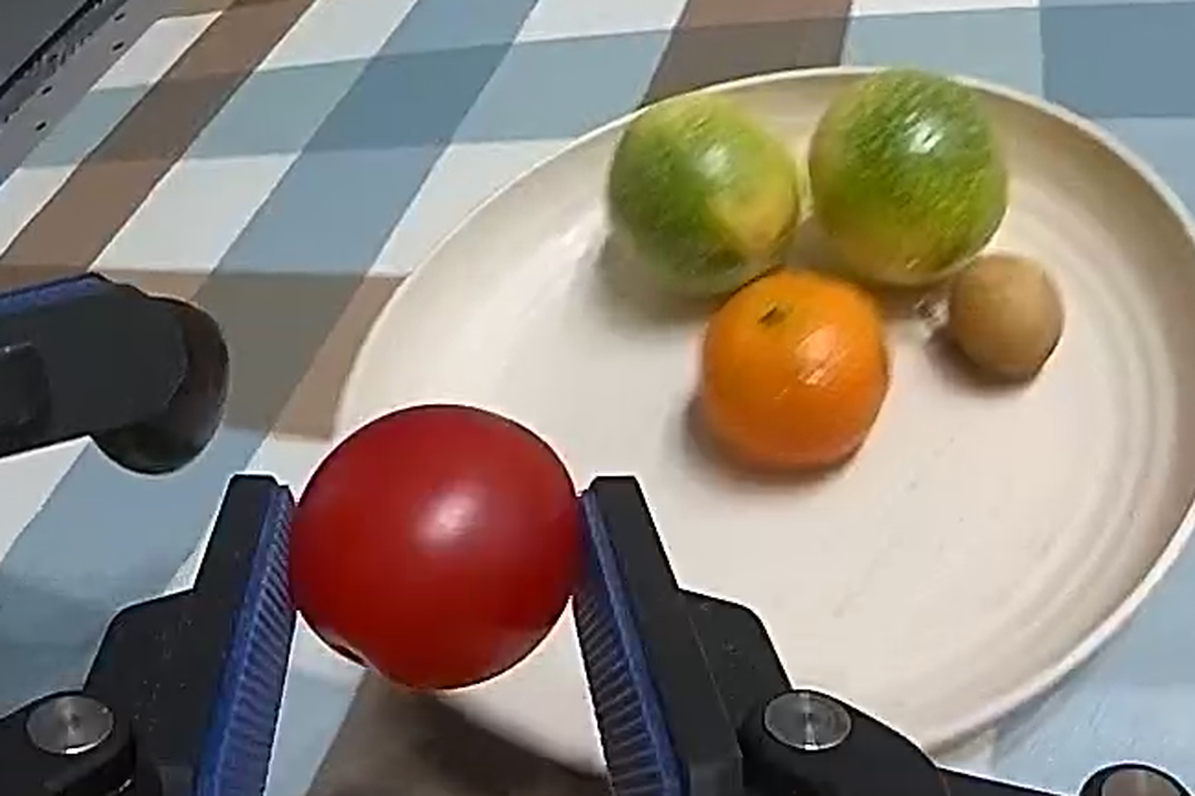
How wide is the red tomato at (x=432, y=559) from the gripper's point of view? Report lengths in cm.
3.0 cm.
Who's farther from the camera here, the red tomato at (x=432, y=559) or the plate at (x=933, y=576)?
The plate.
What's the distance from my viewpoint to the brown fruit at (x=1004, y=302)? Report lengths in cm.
22.2 cm.
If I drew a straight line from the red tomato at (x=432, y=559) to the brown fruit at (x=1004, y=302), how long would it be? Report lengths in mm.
166 mm.
